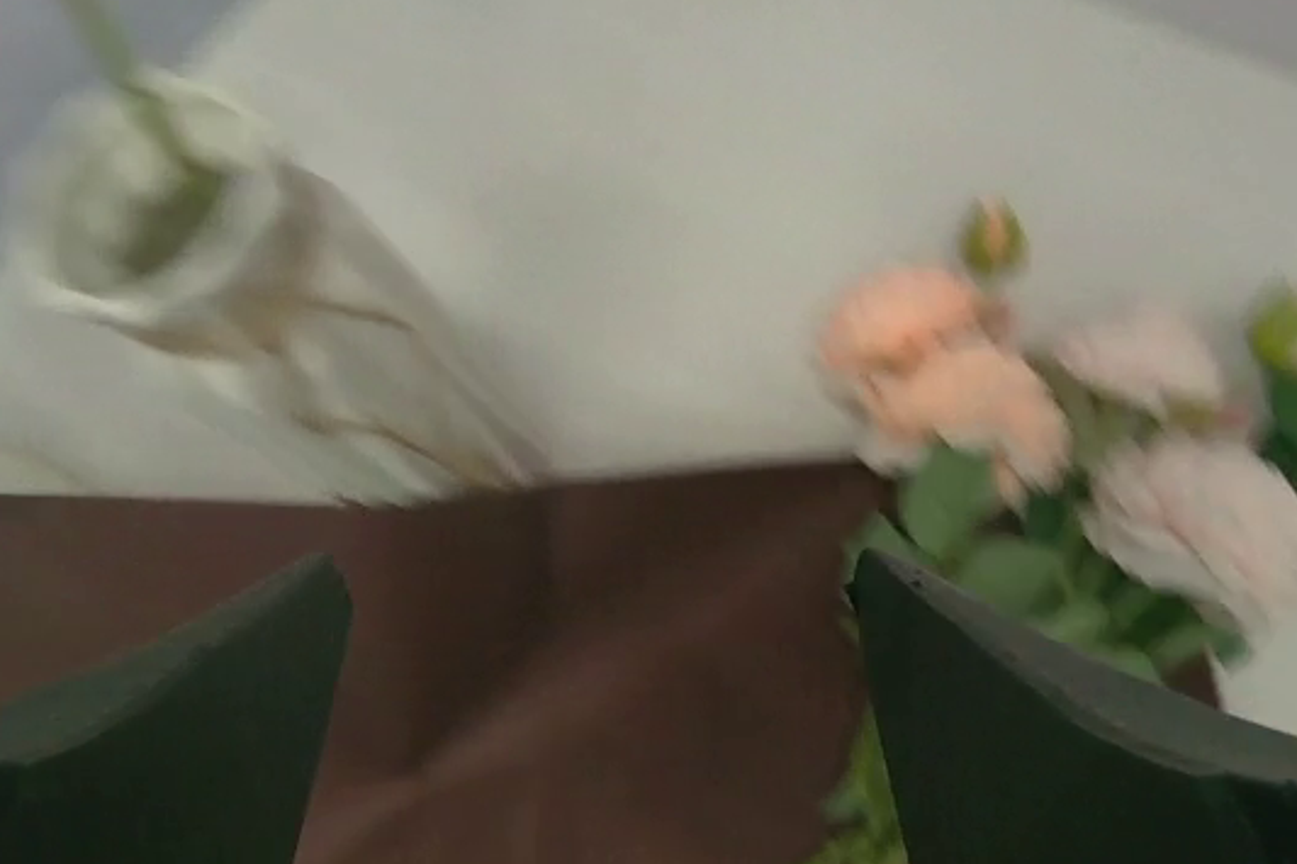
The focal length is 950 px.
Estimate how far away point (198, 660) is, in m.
0.098
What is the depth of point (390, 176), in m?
0.513
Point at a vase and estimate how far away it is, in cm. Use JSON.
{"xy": [283, 307], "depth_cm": 23.6}
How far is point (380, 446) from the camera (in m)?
0.295
